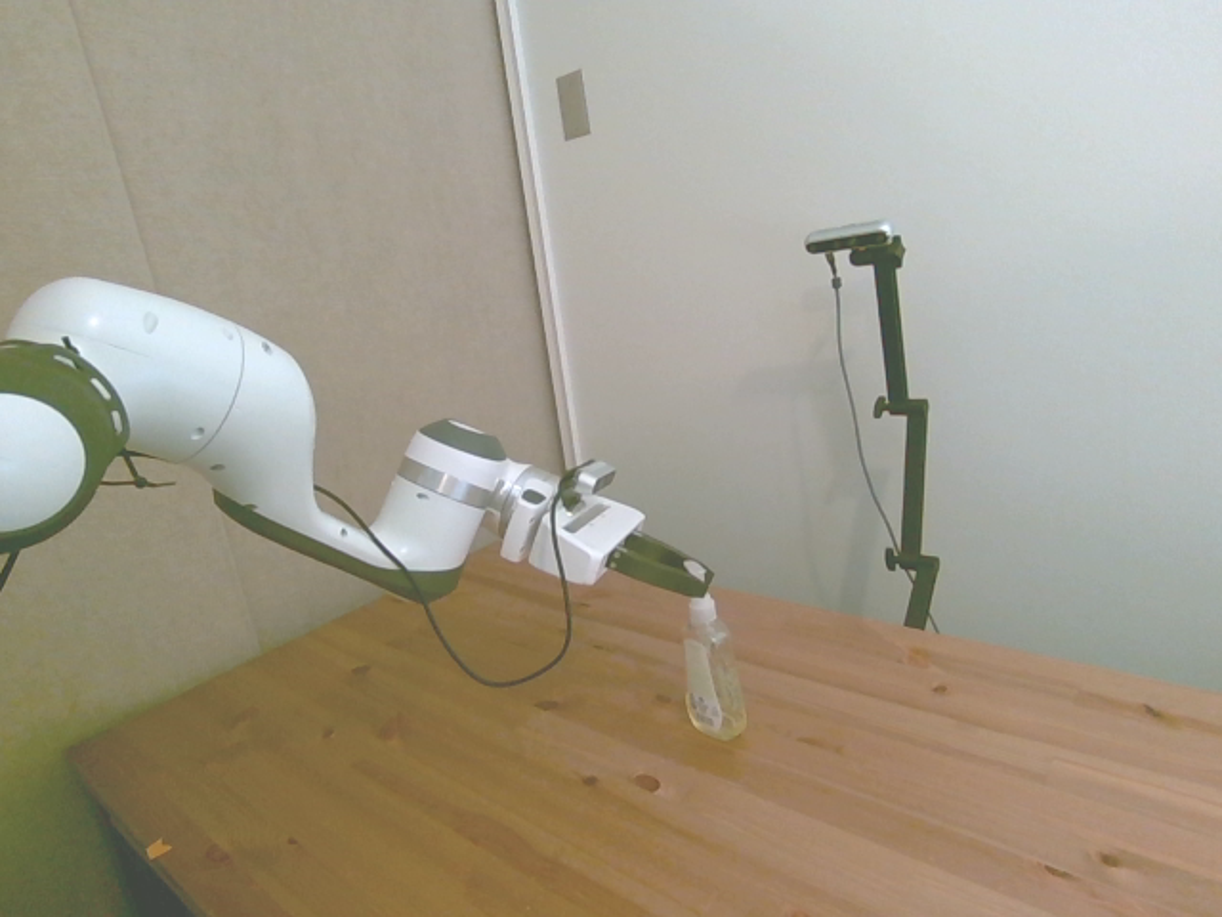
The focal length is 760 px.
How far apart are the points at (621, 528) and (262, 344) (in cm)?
40.3
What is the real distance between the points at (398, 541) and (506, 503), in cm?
13.4
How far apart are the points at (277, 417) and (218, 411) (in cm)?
4.0
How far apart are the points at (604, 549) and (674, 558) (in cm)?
10.6
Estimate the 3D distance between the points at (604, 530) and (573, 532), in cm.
4.6
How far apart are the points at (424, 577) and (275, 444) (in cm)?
20.9
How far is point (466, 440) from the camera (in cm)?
72.6
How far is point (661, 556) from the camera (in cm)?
81.7
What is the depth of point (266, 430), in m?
0.552
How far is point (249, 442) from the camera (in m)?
0.546
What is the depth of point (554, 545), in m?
0.725
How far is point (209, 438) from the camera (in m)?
0.527
